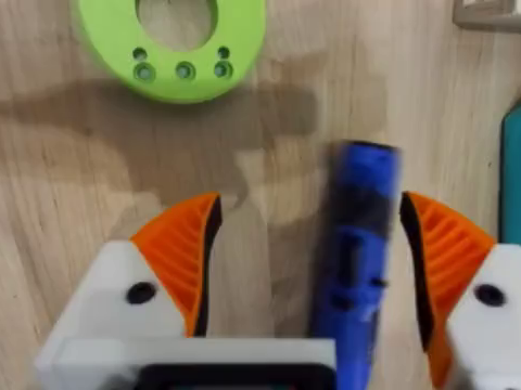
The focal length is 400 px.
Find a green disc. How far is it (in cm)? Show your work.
Pixel: (175, 76)
Opposite edges: (96, 51), (257, 51)
Size in pixels = 257 - 96 = 161 px
Physical size ≈ 7.7 cm
Depth = focal length · physical size / size in pixels = 400 · 7.7 / 161 = 19.1 cm
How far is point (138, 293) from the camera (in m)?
0.15
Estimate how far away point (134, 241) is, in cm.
16.9
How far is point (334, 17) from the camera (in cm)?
24.3
